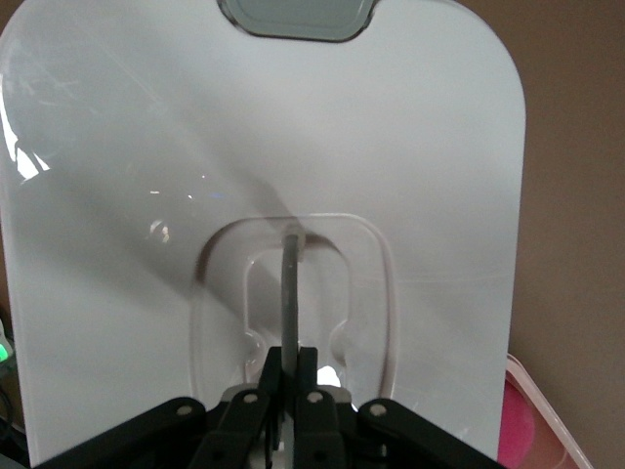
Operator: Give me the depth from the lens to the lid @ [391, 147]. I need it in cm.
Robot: About 18.7 centimeters.
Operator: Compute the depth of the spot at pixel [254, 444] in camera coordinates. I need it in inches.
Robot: Roughly 3.8 inches from the viewpoint.
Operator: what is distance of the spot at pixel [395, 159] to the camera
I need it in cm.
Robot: About 18.9 centimeters from the camera.
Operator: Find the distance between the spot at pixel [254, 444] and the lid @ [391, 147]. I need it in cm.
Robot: roughly 14.4 centimeters
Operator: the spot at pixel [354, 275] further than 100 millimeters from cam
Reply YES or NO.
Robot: YES
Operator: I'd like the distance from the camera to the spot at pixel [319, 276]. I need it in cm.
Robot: Approximately 19.9 centimeters.
